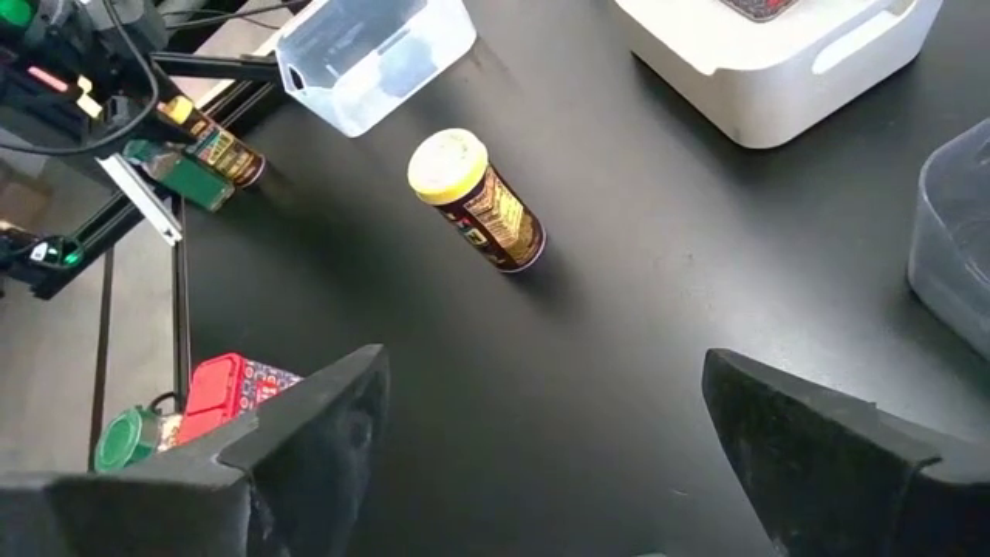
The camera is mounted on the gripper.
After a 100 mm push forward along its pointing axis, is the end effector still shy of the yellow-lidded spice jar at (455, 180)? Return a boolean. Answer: True
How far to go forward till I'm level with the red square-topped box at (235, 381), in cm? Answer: 21.0 cm in the pointing direction.
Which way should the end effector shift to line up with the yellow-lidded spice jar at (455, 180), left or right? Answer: Easy: left.
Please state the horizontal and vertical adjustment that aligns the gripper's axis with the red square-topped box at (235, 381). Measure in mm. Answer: Aligning the claw with the red square-topped box at (235, 381) in gripper coordinates takes 200 mm left and 133 mm down.
